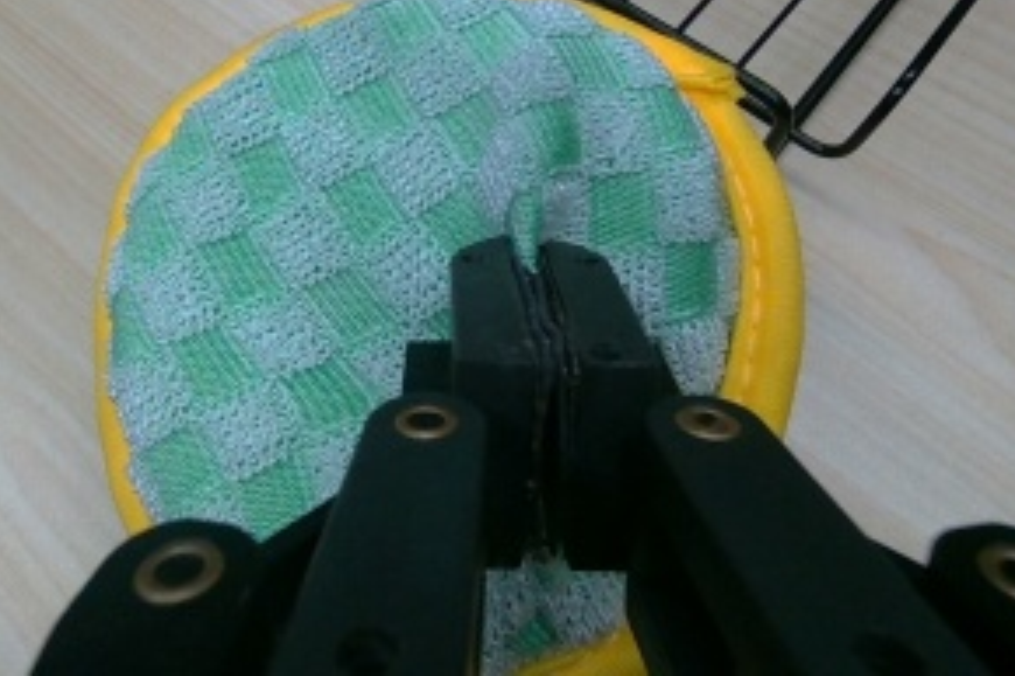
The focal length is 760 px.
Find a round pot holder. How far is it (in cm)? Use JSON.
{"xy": [467, 110], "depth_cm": 12.9}
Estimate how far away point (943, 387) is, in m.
0.189
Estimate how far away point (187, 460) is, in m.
0.119
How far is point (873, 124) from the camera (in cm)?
17.3
